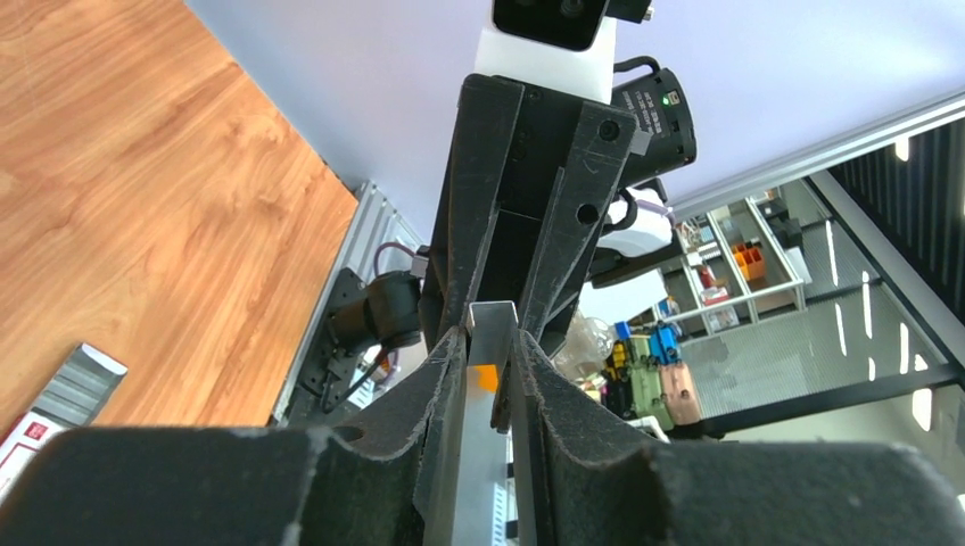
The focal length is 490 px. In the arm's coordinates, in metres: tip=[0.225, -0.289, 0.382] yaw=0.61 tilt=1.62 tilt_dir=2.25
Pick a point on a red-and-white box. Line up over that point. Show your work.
Red-and-white box: pixel (34, 429)
Spot straight below the gripper: (486, 335)
Offset right in the image: about -0.004 m
Offset up in the image: about 0.064 m, after correcting for the viewing angle (in raw pixels, the point is below the landing spot)
Image right, in the arm's axes = (cos(yaw), sin(yaw)) = (cos(0.61), sin(0.61)) = (0.820, 0.573)
Image up, in the arm's axes = (-sin(yaw), cos(yaw)) = (-0.573, 0.820)
Move = offset right * image right + offset up * image up = -0.004 * (0.820, 0.573) + 0.064 * (-0.573, 0.820) = (-0.040, 0.050) m
Goal = tip + move = (0.225, -0.289) + (-0.040, 0.050) = (0.185, -0.239) m
Length of the move = sqrt((-0.040)^2 + 0.050^2) = 0.064 m
Lined up to begin with (within 0.02 m)? 0.064 >= 0.02, so no
